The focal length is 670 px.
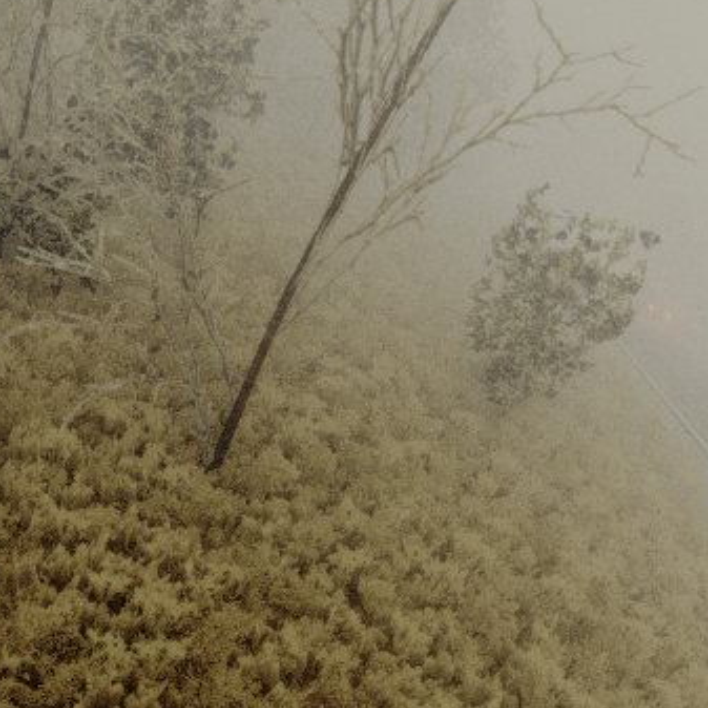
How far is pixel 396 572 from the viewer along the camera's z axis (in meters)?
8.35

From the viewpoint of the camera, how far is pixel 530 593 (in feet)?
30.4

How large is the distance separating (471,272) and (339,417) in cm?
1549

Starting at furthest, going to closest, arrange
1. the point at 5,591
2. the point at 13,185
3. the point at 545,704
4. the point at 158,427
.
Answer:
the point at 13,185
the point at 158,427
the point at 545,704
the point at 5,591

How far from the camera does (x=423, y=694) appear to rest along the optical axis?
6.80 meters

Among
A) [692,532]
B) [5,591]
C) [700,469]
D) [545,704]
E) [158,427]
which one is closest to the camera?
[5,591]

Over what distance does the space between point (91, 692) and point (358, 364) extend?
9.59m

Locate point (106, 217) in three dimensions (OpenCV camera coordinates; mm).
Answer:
(-4999, -2653, 14777)

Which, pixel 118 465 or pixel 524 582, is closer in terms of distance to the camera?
pixel 118 465

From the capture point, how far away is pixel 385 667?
23.3ft

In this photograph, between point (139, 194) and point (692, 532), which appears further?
point (692, 532)

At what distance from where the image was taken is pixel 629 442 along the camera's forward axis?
1689 centimetres

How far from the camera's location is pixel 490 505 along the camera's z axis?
10415mm

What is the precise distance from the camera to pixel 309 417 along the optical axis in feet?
34.6

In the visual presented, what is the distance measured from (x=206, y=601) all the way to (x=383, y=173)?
17.0 feet

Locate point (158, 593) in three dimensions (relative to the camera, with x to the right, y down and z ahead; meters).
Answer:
(-1.81, 2.28, 6.24)

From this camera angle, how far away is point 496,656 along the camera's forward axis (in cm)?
810

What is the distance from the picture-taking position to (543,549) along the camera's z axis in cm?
1053

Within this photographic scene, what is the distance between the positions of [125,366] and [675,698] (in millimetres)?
9115

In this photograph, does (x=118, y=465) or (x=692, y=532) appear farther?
(x=692, y=532)

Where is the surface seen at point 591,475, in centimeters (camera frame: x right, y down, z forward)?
(524, 273, 1415)

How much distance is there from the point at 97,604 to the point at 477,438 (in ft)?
27.9
